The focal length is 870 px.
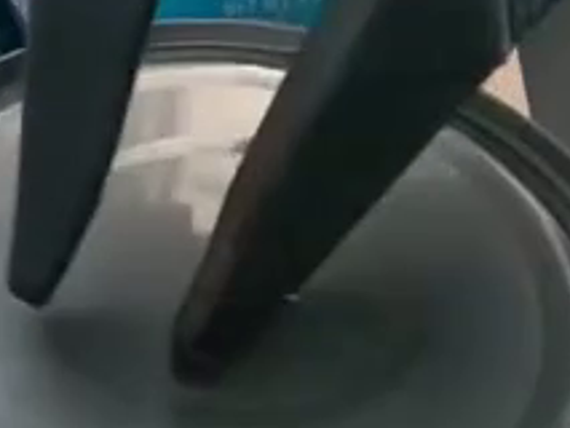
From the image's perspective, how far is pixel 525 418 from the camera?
0.08 metres

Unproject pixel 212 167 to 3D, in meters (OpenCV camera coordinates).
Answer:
(-0.008, -0.005, 0.094)

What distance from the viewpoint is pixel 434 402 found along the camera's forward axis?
0.255 feet

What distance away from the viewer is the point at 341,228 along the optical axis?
76 mm

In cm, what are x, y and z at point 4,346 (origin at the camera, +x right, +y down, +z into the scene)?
(-2.5, 1.2, 7.4)

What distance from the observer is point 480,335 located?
0.273 ft

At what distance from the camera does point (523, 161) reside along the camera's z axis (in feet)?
0.32

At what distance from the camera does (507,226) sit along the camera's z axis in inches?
3.62

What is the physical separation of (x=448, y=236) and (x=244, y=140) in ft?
0.08

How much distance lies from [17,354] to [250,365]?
21mm

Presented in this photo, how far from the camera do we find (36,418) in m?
0.07

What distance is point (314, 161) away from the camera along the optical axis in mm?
73

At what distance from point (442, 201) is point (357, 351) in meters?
0.02

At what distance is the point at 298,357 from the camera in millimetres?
78

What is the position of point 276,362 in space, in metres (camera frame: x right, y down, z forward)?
(-0.001, 0.013, 0.078)
